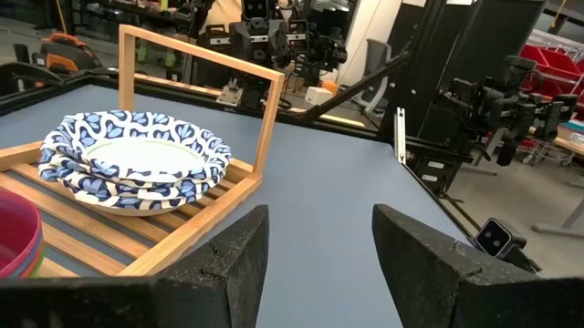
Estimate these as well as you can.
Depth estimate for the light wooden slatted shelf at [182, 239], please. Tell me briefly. Estimated at 29.3 cm.
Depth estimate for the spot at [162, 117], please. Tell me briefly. Estimated at 41.4 cm.
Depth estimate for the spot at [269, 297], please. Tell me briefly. Estimated at 27.4 cm.
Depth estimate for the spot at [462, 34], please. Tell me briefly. Estimated at 197.8 cm.
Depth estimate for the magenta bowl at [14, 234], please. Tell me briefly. Estimated at 21.2 cm.
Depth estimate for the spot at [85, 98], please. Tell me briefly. Estimated at 58.9 cm.
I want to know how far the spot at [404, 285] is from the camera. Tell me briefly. Around 8.2 cm.
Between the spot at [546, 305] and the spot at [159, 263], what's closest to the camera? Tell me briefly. The spot at [546, 305], by the look of it.
